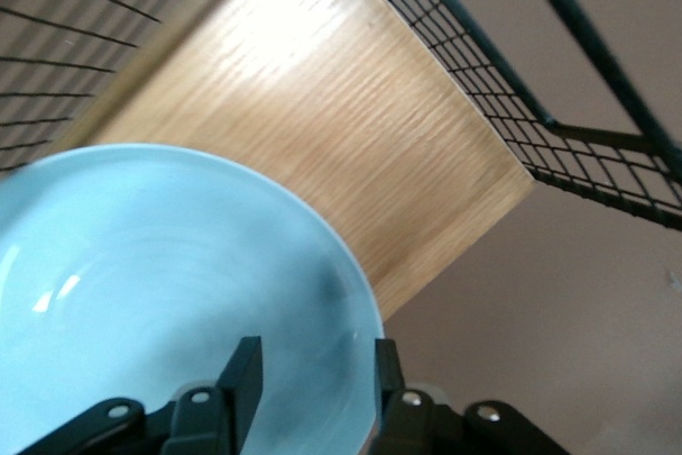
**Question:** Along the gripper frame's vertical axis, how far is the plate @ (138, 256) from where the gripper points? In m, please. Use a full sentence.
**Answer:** In the end effector's frame, the vertical correction needed to align with the plate @ (138, 256) is 0.038 m up.

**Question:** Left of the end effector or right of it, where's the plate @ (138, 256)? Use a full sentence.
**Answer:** With the gripper as reference, the plate @ (138, 256) sits to the left.

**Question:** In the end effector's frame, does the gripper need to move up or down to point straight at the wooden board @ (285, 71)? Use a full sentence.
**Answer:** In the gripper's own frame, the vertical direction toward the wooden board @ (285, 71) is up.

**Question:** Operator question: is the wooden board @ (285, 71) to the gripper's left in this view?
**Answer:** yes

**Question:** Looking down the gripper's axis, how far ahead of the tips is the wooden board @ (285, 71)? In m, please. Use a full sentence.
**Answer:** The approach depth from the fingertips to the wooden board @ (285, 71) is about 0.020 m.

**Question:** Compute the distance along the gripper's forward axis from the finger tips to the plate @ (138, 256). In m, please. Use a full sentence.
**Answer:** Measured along the approach axis, the fingertips are short of the plate @ (138, 256) by 0.018 m.

